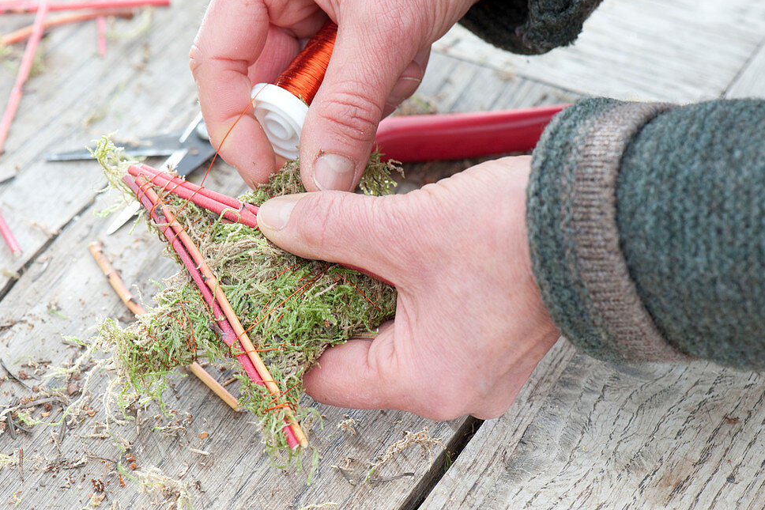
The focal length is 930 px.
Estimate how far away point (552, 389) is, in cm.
34.9
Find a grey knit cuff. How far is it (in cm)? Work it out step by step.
Pixel: (589, 233)
Edge pixels: (576, 105), (602, 358)
Size in pixels = sqrt((602 - 576)^2 + (358 - 105)^2) = 254 px
Actual size: about 7.7 cm
Depth = focal length * actual size / size in pixels = 930 * 7.7 / 254 = 28.2 cm
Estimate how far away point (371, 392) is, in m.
0.316
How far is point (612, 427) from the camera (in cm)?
33.8
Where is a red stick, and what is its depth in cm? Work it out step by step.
Pixel: (204, 293)
Edge pixels: (129, 175), (298, 444)
Size in pixels = sqrt((298 - 129)^2 + (444 - 175)^2) = 318 px
Actual size: about 11.3 cm
Depth = focal length * actual size / size in pixels = 930 * 11.3 / 318 = 33.0 cm
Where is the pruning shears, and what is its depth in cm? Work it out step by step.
Pixel: (390, 139)
Edge pixels: (50, 160), (563, 108)
Size in pixels = sqrt((563 - 50)^2 + (160 - 108)^2) = 516 px
Actual size: about 22.7 cm
Depth = focal length * actual size / size in pixels = 930 * 22.7 / 516 = 40.9 cm
